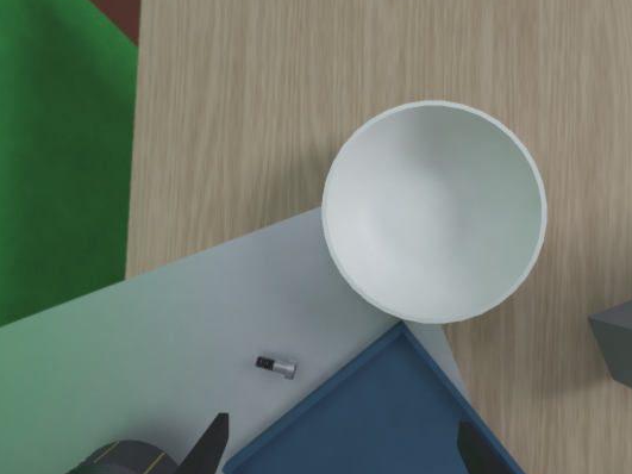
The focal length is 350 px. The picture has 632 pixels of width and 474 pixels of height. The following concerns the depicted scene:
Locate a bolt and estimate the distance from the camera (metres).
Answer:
(277,366), 0.242 metres

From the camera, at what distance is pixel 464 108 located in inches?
8.32

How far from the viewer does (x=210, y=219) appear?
262mm

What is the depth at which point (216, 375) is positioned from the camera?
0.838 ft

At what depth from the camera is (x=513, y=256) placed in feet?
0.71

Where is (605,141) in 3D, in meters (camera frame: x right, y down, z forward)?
(0.206, -0.069, 0.241)

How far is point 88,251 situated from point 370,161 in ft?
2.02

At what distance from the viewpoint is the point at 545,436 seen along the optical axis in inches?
9.26

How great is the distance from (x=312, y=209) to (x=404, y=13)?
0.521 ft

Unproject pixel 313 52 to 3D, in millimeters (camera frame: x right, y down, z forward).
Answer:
(-1, -135, 261)

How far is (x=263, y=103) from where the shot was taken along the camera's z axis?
0.26 meters

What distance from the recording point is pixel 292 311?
9.96 inches

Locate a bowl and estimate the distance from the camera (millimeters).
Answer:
[433, 212], 244 millimeters

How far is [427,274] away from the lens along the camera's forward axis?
23.9 centimetres

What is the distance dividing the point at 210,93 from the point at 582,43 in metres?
0.27
